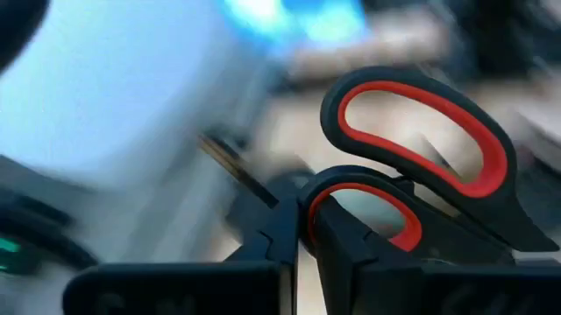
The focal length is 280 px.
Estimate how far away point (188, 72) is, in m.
0.19
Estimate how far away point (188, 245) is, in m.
0.46
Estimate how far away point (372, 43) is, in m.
0.52
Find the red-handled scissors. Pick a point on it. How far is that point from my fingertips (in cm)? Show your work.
Where the fingertips would meet: pixel (308, 209), depth ≈ 11.0 cm
Red-handled scissors: pixel (484, 199), depth ≈ 9.7 cm
Forward = object depth - fingertip depth = 9.7 - 11.0 = -1.3 cm
Right of the fingertips ≈ 6.0 cm
Down from the fingertips ≈ -0.5 cm
Total distance = sqrt(forward^2 + right^2 + down^2) = sqrt((-1.3)^2 + 6.0^2 + (-0.5)^2) = 6.2 cm
